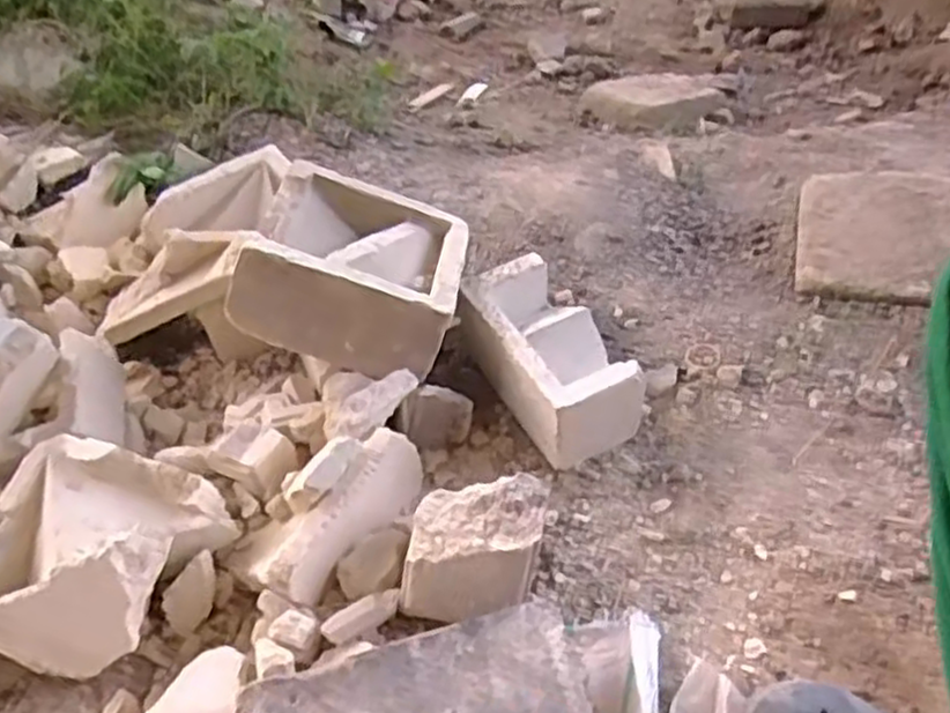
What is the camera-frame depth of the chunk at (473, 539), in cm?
71.8
